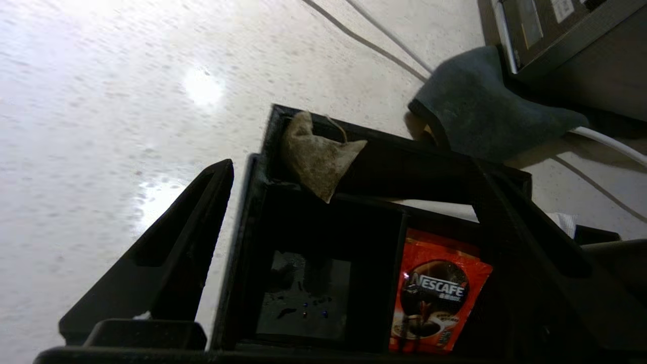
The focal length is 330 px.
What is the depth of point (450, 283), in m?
0.199
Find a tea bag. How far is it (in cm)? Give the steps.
Location: (318, 157)
Edges: (284, 132), (346, 171)
Size in the image = sqrt((346 - 284)^2 + (171 - 132)^2) = 73 px
Real size ≈ 3.6 cm
Depth = focal length * real size / size in the image = 330 * 3.6 / 73 = 16.3 cm
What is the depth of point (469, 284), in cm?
20.0
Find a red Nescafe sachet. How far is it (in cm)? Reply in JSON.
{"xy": [439, 298], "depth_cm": 20.0}
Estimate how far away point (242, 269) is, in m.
0.149
